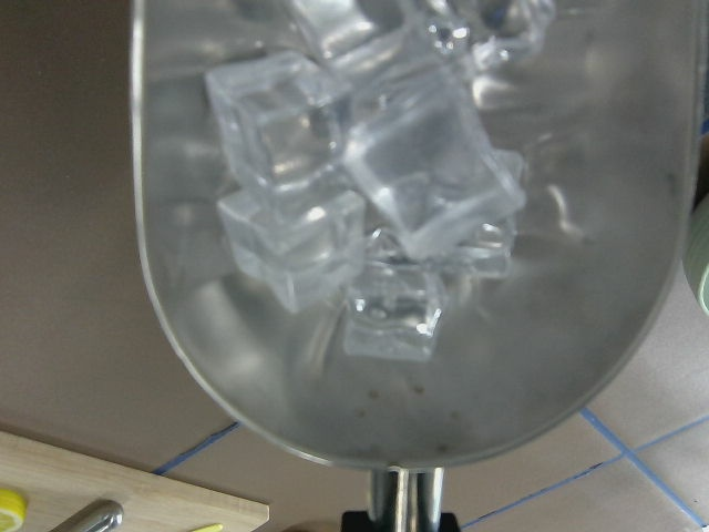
[INFO] depth to the point at x=47, y=406: 39.8 centimeters
[INFO] farther of the point at x=17, y=452 and the point at x=353, y=449: the point at x=17, y=452
[INFO] deeper of the point at x=217, y=318 and the point at x=516, y=425: the point at x=217, y=318
[INFO] more distant: the point at x=122, y=467 or the point at x=514, y=490: the point at x=514, y=490
[INFO] measured distance the point at x=516, y=425 to the point at x=122, y=467: 44.0 centimeters
[INFO] est. distance the point at x=514, y=490 to the point at x=17, y=452: 53.3 centimeters
